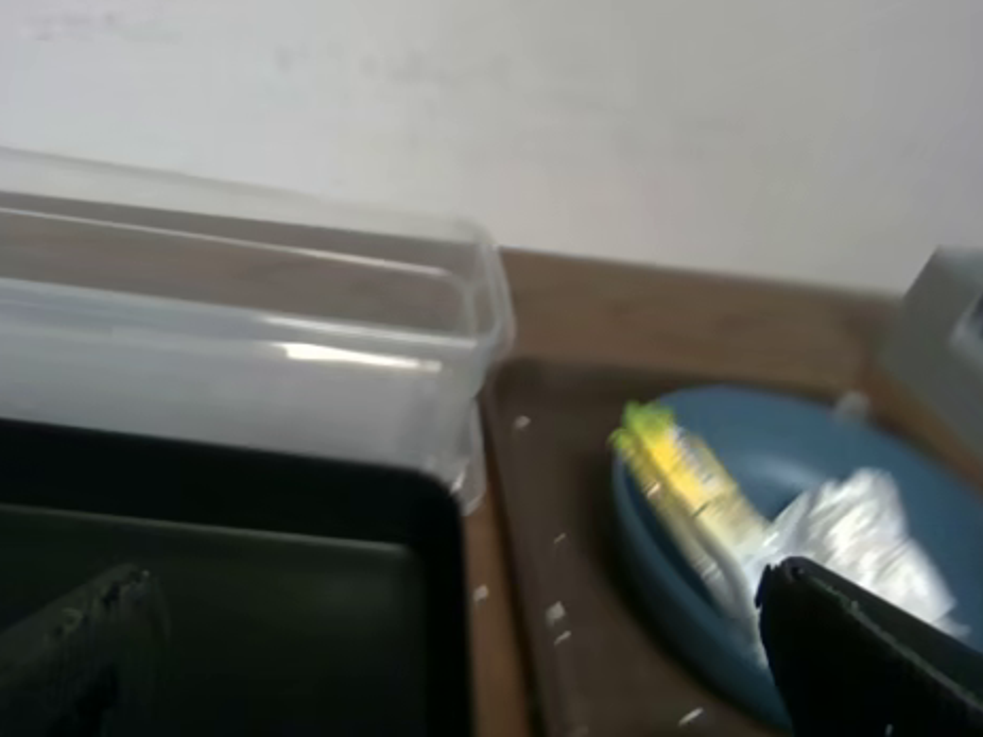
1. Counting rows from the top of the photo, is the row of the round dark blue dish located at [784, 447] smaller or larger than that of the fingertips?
Smaller
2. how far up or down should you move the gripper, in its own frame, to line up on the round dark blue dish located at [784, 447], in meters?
Down: 0.146 meters
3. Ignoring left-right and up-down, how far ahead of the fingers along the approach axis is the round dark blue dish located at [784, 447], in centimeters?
25.6 centimeters
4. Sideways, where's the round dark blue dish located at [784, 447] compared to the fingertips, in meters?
Right: 0.185 meters
